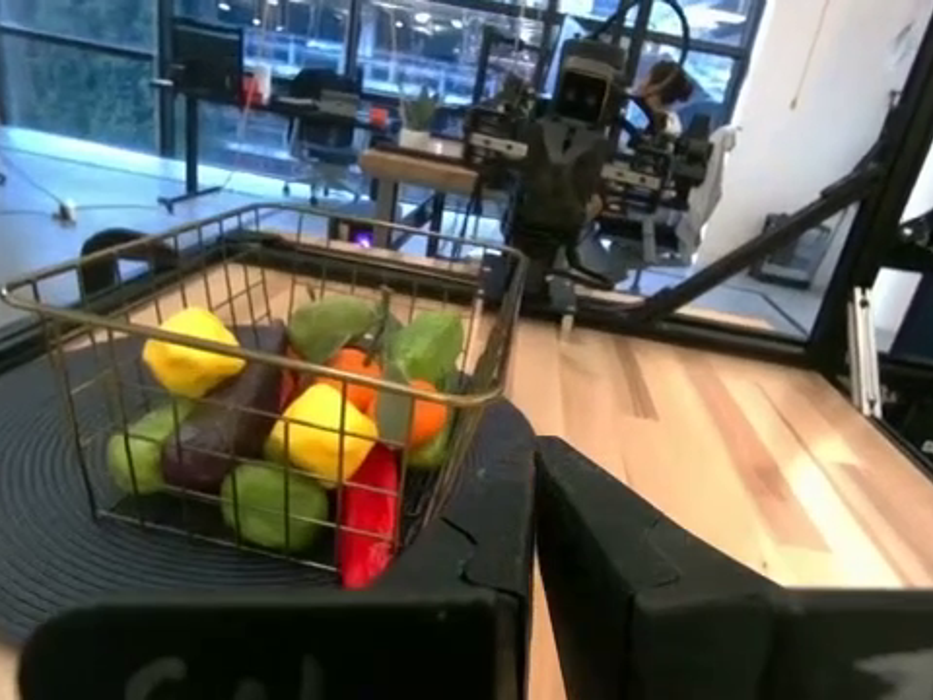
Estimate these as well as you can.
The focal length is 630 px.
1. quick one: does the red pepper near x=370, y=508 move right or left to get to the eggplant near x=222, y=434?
left
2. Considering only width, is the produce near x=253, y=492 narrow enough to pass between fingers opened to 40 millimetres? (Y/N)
N
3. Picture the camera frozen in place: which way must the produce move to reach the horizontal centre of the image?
right
